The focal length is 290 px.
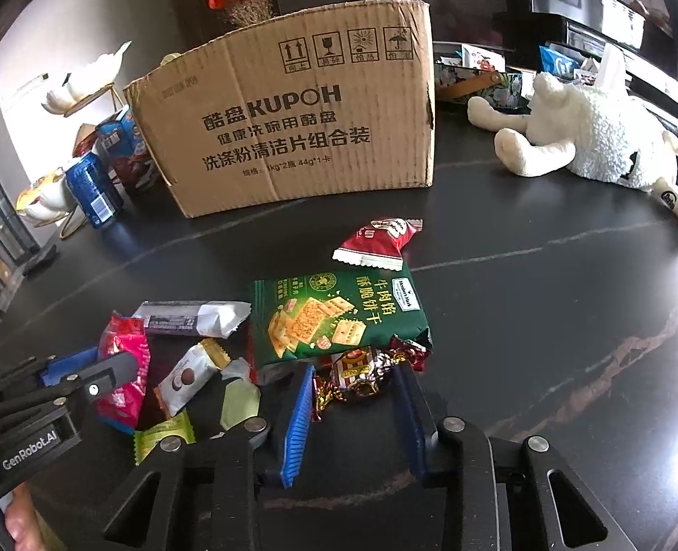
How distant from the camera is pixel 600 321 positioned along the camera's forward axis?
120 millimetres

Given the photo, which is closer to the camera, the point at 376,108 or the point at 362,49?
the point at 362,49

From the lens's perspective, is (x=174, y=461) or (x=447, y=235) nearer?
(x=174, y=461)

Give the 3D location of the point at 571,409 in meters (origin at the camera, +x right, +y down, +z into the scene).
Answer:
(0.113, 0.064, 0.095)

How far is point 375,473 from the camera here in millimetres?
101

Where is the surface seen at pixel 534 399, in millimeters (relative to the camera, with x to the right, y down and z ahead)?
(92, 58, 105)

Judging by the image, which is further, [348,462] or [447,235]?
[447,235]

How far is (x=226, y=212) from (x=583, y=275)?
296mm

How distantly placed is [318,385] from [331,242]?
0.106 m

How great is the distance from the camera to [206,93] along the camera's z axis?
0.162 metres

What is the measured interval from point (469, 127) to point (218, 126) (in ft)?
0.964

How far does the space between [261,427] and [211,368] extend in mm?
78

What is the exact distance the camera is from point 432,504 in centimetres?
8.7

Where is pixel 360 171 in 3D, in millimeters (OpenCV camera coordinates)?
(16, -81, 215)

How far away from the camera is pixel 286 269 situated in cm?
18.9

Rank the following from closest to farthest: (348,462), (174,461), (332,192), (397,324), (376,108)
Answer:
1. (174,461)
2. (348,462)
3. (397,324)
4. (376,108)
5. (332,192)

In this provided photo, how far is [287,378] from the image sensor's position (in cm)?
13.4

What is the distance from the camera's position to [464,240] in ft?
0.589

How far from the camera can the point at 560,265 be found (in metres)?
0.152

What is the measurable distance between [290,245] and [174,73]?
0.162 metres

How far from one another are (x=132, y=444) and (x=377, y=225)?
0.199 meters

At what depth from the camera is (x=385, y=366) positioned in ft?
0.387

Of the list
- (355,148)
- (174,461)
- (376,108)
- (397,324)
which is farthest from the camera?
(355,148)
